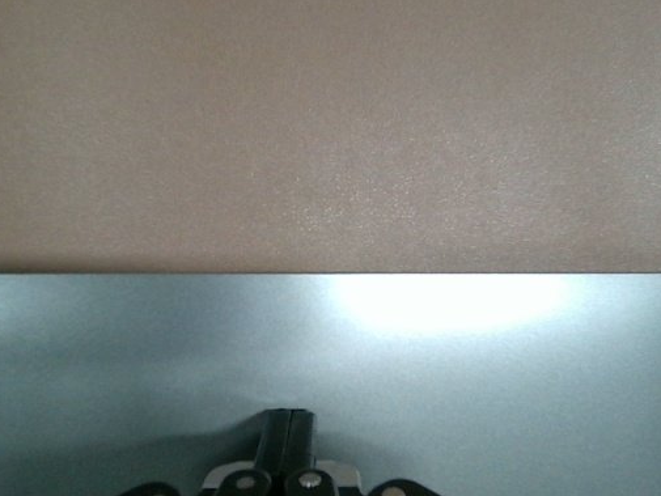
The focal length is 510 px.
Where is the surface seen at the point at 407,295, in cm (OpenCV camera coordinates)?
(2.6, 1.6, 17.2)

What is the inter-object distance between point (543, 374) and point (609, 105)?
10.2 centimetres

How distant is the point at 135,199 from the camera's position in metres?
0.16

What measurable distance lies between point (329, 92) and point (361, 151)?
23mm

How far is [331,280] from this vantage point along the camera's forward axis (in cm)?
16.8

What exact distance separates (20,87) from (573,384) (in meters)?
0.21

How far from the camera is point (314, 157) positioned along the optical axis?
0.17 metres

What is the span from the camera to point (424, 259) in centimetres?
17.6

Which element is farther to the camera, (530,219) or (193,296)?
(530,219)

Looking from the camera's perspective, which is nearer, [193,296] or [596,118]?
[193,296]

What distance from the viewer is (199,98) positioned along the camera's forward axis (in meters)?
0.17

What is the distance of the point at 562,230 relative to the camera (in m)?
0.18

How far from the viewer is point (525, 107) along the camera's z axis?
0.598ft

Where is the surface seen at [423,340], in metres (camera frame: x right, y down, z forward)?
(0.031, 0.031, 0.172)

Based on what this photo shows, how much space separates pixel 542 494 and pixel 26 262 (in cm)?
18.9

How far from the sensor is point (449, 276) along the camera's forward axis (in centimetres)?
17.4

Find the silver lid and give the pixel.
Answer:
(321, 364)

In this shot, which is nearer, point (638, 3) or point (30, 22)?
point (30, 22)
